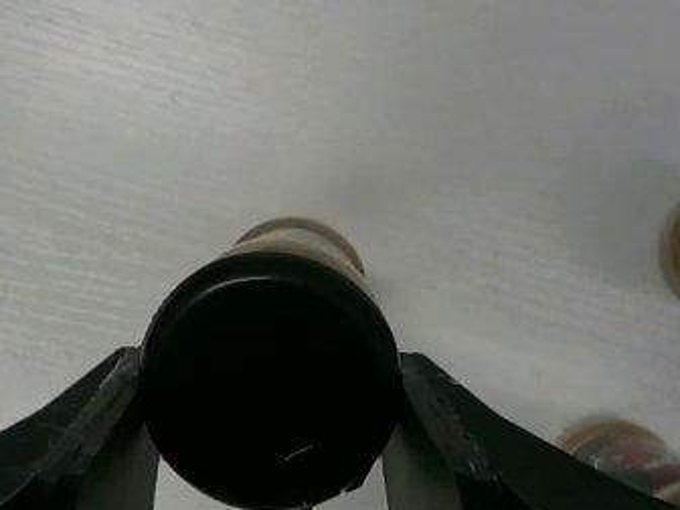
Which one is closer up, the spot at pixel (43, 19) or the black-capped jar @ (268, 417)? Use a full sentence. Between the spot at pixel (43, 19) and the black-capped jar @ (268, 417), the one closer to the camera is the black-capped jar @ (268, 417).
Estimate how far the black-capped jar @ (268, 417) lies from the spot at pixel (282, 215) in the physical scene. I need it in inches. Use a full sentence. The spot at pixel (282, 215) and the black-capped jar @ (268, 417) sit about 5.7 in from each other.
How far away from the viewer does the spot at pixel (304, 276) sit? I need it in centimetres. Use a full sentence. The spot at pixel (304, 276) has a depth from the camera of 12.1 cm.
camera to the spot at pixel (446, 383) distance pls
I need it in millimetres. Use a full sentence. The spot at pixel (446, 383) lies at roughly 122 mm from the camera.
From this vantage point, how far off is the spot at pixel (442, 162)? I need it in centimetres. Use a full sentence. The spot at pixel (442, 162) appears at a camera distance of 26.3 cm.
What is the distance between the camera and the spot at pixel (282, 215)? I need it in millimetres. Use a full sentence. From where the picture was taken, the spot at pixel (282, 215) is about 261 mm away.
